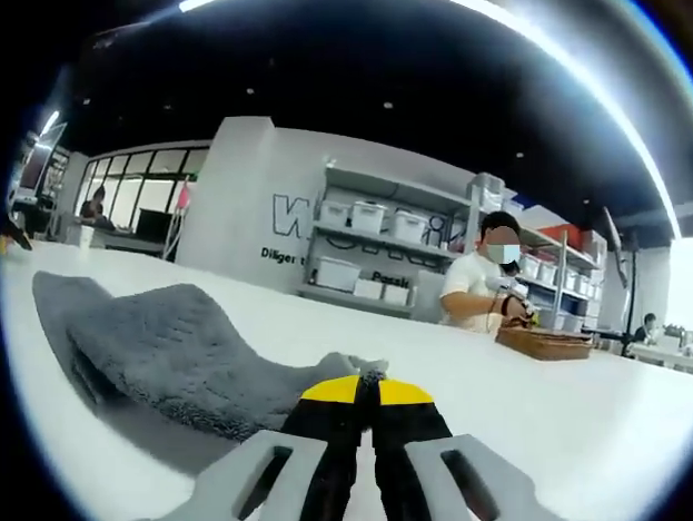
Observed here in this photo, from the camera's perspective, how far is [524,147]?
1998 millimetres

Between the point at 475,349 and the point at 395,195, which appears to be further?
the point at 395,195

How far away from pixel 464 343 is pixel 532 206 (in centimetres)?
357.2

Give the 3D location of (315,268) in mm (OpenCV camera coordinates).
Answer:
(-310, 83, 2343)

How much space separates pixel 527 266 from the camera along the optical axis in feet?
6.782

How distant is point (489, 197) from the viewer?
2.111m

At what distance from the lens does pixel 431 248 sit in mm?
2021

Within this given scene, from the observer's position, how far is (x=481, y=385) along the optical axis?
28.9cm

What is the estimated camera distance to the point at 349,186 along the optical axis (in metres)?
2.488

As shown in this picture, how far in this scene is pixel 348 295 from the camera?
2.096 m

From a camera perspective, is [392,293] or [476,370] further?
[392,293]

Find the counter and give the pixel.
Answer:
(570,426)

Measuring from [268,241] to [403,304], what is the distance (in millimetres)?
1643

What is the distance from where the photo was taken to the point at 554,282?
2116 millimetres

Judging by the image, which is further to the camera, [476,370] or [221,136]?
[221,136]

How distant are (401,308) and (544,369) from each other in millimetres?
1729

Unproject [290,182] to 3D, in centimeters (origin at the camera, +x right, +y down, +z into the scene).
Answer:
(-67.3, -94.4, 267.8)

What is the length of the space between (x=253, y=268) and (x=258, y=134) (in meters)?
1.730
